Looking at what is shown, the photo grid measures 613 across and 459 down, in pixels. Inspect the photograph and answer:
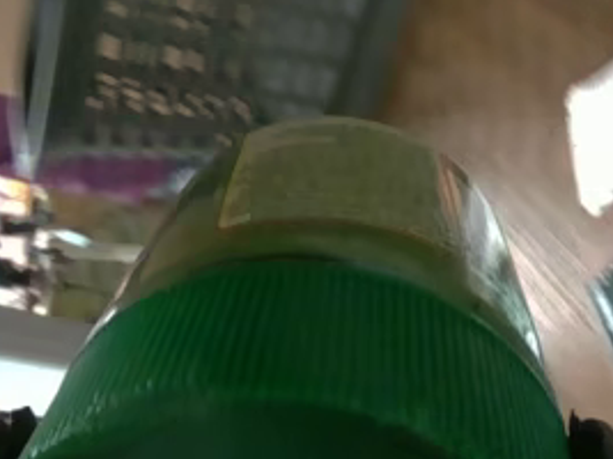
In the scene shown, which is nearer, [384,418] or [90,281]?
[384,418]

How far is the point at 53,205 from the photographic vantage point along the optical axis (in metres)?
2.490

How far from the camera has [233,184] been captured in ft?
0.394

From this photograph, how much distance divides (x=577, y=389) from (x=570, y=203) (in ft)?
0.349

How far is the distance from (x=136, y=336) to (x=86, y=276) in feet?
7.416

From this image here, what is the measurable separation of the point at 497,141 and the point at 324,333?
44.7 centimetres

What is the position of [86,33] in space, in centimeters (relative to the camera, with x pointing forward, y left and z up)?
(53.6, 16.2, 14.5)

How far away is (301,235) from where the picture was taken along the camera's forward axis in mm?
102

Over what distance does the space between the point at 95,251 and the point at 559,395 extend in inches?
80.28

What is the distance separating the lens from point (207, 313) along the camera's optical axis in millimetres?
86

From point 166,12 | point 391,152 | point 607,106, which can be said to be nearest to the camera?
point 391,152

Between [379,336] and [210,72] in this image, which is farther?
[210,72]

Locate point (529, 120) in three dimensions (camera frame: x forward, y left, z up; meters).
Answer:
(0.480, -0.143, 0.070)

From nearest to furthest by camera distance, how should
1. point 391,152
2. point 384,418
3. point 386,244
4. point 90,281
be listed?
point 384,418, point 386,244, point 391,152, point 90,281

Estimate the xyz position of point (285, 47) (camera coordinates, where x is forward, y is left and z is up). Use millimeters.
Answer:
(597, 17, 148)

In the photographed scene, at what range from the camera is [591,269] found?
42.6cm

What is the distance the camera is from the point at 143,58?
56.0 centimetres

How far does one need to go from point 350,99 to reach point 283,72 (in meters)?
0.069

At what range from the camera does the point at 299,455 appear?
7.4cm

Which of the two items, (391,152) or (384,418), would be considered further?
(391,152)

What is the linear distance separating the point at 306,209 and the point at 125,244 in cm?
229.9

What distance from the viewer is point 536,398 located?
92 millimetres

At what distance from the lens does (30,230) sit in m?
2.409
